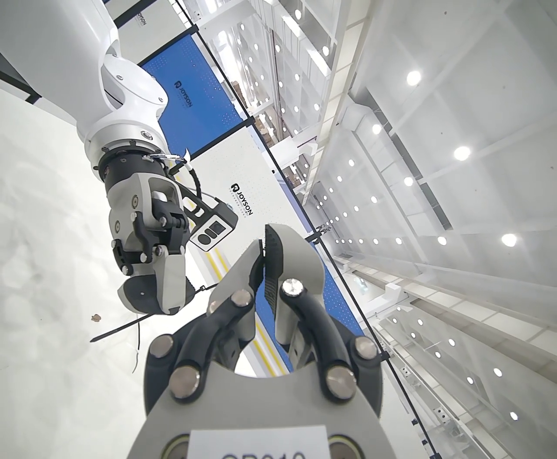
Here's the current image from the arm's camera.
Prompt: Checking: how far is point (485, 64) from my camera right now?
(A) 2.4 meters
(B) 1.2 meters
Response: (A) 2.4 meters

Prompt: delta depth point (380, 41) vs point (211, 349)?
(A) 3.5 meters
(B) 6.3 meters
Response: (A) 3.5 meters

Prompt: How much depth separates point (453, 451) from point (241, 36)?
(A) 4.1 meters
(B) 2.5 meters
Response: (B) 2.5 meters

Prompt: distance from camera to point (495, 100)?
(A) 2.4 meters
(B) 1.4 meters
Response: (A) 2.4 meters

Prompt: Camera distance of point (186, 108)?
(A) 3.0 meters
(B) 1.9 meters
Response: (B) 1.9 meters

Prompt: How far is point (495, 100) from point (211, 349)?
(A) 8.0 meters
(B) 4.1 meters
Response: (B) 4.1 meters

